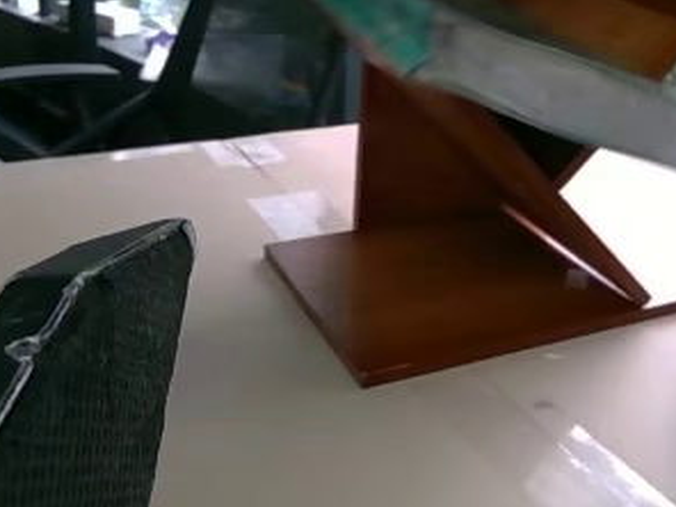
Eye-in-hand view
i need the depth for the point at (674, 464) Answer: 0.387 metres
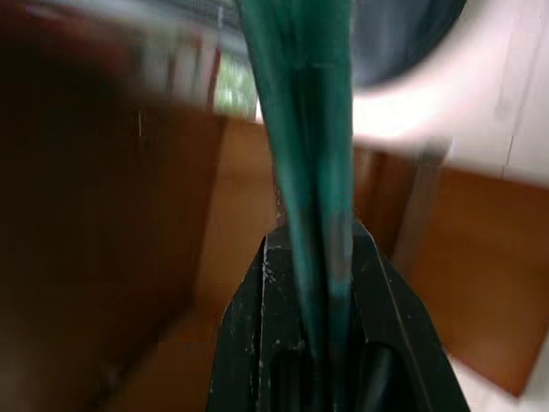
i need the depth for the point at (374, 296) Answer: 0.063 metres
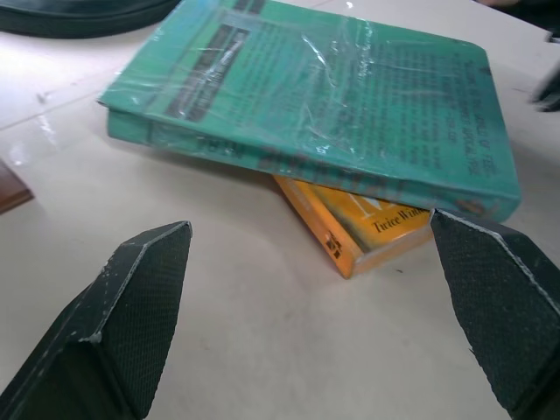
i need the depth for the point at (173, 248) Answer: 0.087 metres
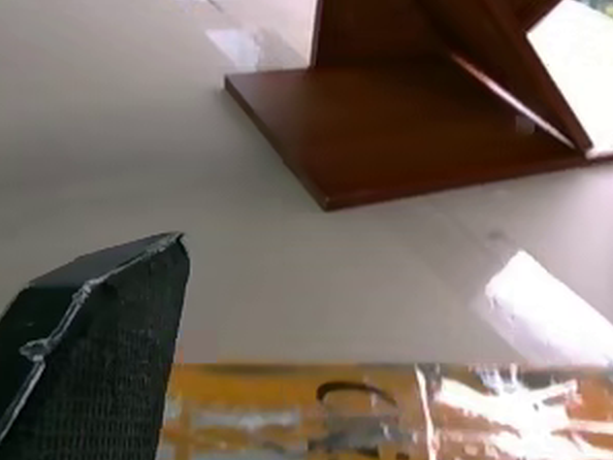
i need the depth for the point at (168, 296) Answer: 0.101 metres
